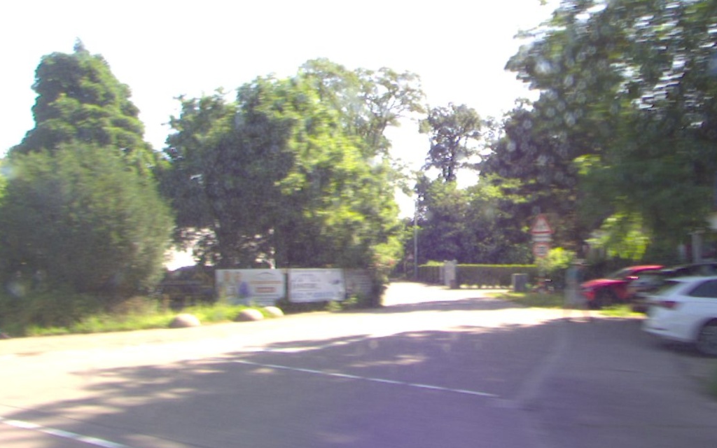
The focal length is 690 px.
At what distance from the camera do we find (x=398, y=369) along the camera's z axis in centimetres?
1030

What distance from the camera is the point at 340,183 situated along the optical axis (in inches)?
1061

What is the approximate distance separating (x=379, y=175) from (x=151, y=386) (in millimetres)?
19676

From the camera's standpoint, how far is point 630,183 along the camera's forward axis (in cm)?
1376

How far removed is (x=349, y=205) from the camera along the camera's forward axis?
27.3 meters

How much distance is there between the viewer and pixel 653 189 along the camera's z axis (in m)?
13.3

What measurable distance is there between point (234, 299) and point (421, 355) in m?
15.2

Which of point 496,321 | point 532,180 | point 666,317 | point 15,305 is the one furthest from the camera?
point 532,180

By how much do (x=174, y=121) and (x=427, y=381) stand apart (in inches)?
979

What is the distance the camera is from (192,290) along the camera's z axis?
84.7ft

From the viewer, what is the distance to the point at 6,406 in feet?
26.5

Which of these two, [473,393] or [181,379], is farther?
[181,379]

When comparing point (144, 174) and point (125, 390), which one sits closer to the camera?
point (125, 390)

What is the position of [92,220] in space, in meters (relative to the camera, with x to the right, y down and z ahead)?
(-7.20, -0.05, 19.72)

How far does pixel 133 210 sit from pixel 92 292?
8.96 feet

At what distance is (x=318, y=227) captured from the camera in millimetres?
27093

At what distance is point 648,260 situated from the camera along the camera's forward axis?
27392 millimetres

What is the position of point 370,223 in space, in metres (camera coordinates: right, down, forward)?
(0.53, 0.00, 27.12)

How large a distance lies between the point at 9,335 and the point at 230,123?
11.2 m

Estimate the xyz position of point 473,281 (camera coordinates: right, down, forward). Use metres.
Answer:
(8.16, 3.87, 47.72)

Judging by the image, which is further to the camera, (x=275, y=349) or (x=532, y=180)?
(x=532, y=180)

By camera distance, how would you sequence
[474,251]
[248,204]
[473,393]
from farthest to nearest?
[474,251]
[248,204]
[473,393]

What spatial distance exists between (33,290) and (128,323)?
274 cm
